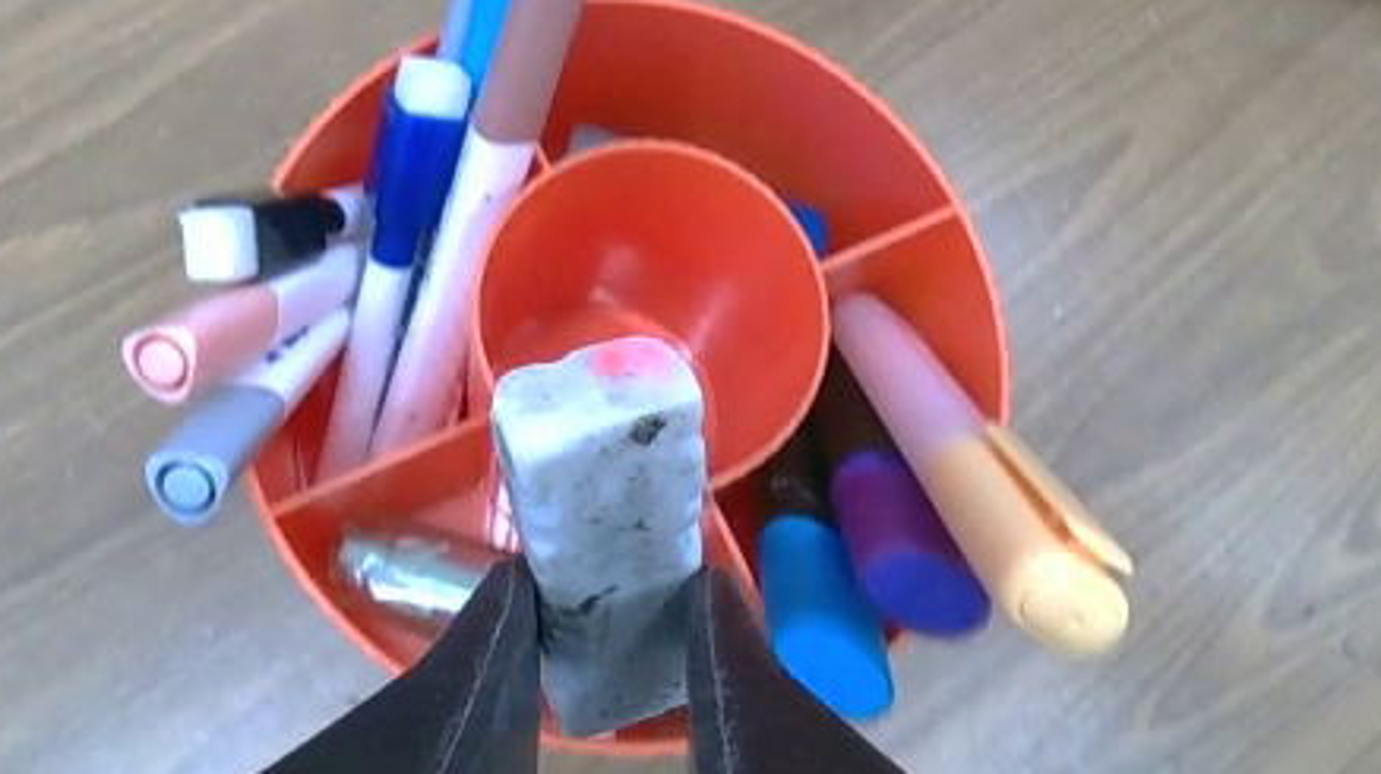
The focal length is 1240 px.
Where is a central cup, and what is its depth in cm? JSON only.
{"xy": [646, 238], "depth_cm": 23.7}
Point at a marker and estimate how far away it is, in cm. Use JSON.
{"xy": [191, 475], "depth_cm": 18.1}
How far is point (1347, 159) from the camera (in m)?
0.381
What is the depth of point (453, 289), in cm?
23.1
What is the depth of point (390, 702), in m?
0.100
